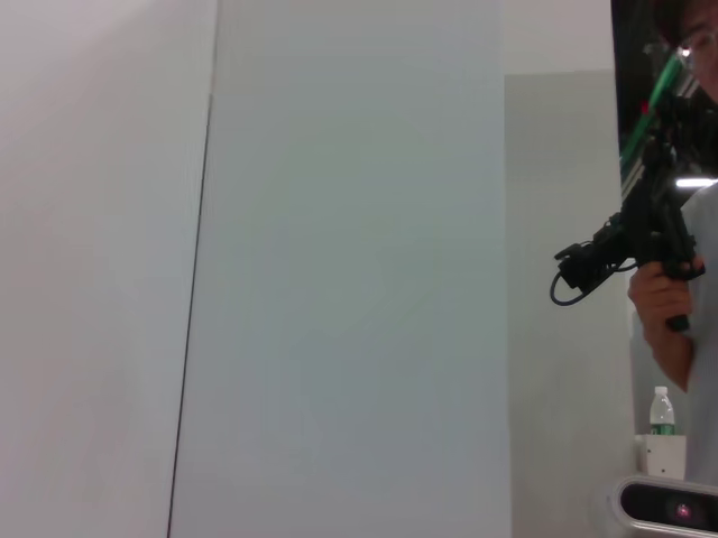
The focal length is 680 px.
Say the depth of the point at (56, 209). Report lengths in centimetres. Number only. 55.6
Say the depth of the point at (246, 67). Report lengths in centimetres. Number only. 83.5
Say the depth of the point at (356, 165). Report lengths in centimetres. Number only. 82.2
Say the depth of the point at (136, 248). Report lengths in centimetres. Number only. 67.8
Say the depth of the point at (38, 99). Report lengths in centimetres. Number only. 53.3
